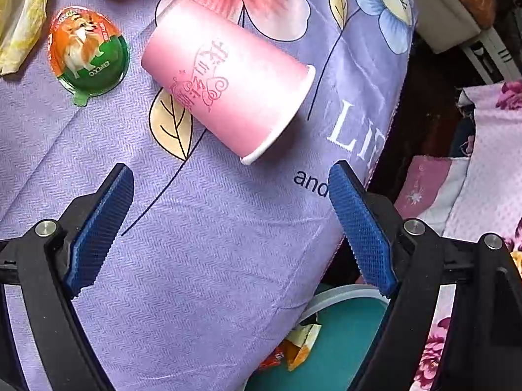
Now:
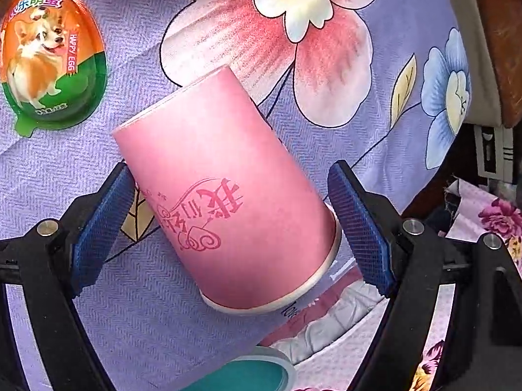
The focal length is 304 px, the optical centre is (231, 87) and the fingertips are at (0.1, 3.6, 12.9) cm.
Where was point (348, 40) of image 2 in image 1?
out of view
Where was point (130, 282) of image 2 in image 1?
[193, 202]
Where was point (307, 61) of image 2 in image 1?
[253, 3]
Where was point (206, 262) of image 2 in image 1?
[228, 107]
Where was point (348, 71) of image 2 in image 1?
[287, 1]
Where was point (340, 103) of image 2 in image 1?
[291, 23]
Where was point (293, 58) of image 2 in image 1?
[242, 3]
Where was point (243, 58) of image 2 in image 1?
[210, 12]
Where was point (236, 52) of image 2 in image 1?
[203, 10]
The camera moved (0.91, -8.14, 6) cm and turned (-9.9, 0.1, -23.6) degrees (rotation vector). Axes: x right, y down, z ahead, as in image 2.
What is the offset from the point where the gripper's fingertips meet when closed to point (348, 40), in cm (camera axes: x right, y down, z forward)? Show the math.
Same point in image 1: out of view, so can't triangulate
Estimated depth: about 18.2 cm
Right of the camera: about 7.4 cm
Down from the camera: about -3.0 cm
Offset = (right, down, depth) - fingertips = (7.4, -3.0, 18.2) - (0.1, 3.6, 12.9) = (7.3, -6.6, 5.3) cm
Between the fingers? no
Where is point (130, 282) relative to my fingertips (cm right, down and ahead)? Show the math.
Same point in image 1: (193, 202)
Lens distortion: too large to triangulate
Estimated depth: about 13.5 cm
Right of the camera: about -5.6 cm
Down from the camera: about 10.7 cm
Offset = (right, down, depth) - fingertips = (-5.6, 10.7, 13.5) - (0.1, 3.6, 12.9) = (-5.7, 7.1, 0.6) cm
Between the fingers? no
